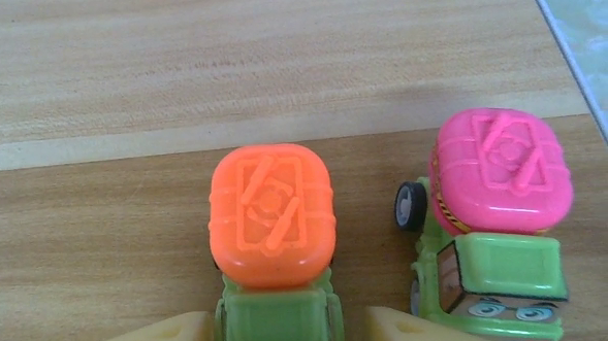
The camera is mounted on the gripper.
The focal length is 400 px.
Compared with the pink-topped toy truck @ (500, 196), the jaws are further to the left in the image.
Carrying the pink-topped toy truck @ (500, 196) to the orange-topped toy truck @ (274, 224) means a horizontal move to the left in the frame.
